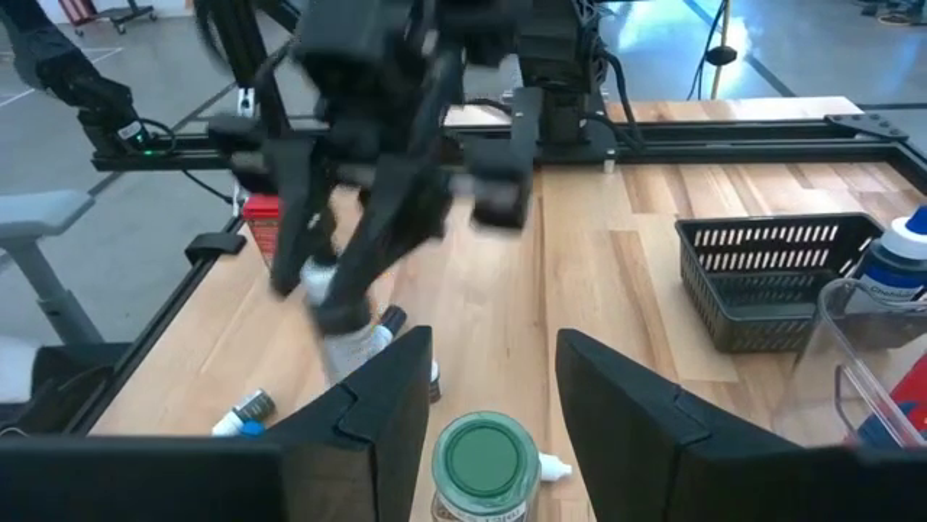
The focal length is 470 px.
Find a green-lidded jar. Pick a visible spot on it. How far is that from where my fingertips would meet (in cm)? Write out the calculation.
Where the fingertips would meet: pixel (506, 344), depth ≈ 10.9 cm
Green-lidded jar: pixel (485, 457), depth ≈ 19.5 cm
Forward = object depth - fingertip depth = 19.5 - 10.9 = 8.6 cm
Right of the fingertips ≈ 0.0 cm
Down from the fingertips ≈ 6.2 cm
Straight-line distance = √(forward² + right² + down²) = √(8.6² + 0.0² + 6.2²) = 10.6 cm
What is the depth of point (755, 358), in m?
0.346
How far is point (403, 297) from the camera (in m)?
0.421
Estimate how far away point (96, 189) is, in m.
2.386
